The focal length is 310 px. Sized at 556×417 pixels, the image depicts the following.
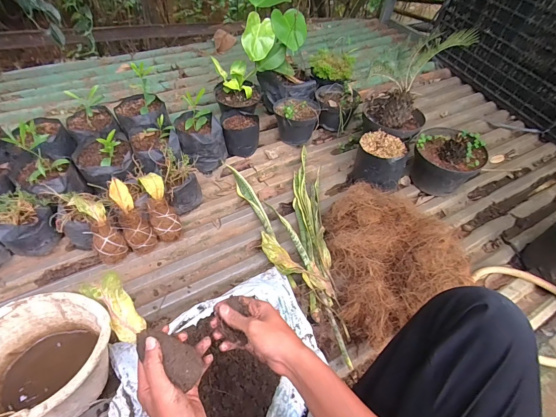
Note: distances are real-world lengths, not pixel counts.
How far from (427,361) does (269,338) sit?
201mm

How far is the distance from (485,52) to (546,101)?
35.1 centimetres

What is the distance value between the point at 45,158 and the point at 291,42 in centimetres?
81.3

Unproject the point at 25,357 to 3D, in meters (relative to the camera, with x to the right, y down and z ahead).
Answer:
(-0.549, 0.324, 0.674)

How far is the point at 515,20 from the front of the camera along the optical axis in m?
1.295

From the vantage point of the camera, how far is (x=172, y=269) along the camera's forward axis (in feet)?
2.720

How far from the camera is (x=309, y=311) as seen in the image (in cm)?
75.7

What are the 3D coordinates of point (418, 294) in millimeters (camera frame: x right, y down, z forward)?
(314, 191, 683)

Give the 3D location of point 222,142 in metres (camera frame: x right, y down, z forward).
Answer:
(-0.184, -0.220, 1.040)

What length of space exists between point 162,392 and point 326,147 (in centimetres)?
100.0

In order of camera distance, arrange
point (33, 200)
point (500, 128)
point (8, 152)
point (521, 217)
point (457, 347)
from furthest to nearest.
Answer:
point (500, 128)
point (521, 217)
point (8, 152)
point (33, 200)
point (457, 347)

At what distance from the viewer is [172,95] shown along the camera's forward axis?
52.70 inches

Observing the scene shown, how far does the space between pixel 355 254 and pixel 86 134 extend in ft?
2.800

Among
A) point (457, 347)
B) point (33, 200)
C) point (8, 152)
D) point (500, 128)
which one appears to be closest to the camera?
point (457, 347)

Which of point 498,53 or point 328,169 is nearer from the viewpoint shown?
point 328,169

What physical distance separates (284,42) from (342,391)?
1041 millimetres

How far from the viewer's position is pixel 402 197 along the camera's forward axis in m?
0.899

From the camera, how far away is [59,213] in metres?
0.822

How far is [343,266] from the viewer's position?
2.564ft

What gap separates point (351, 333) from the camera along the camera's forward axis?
2.377 ft

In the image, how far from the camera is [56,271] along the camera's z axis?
0.828 metres
